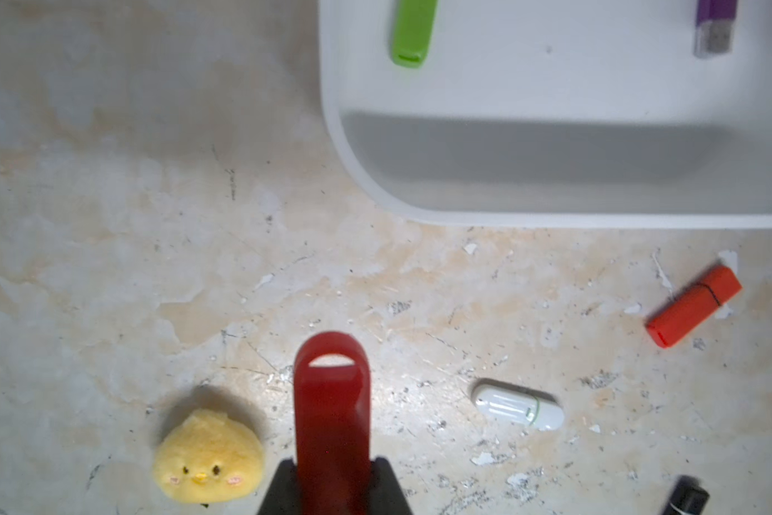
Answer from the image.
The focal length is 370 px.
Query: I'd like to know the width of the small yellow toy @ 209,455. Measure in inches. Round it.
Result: around 2 in
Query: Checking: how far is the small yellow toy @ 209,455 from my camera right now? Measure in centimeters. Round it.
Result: around 20 cm
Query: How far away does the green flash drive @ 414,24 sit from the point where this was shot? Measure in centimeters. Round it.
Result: around 19 cm
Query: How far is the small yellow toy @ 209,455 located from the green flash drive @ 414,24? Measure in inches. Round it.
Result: around 9 in
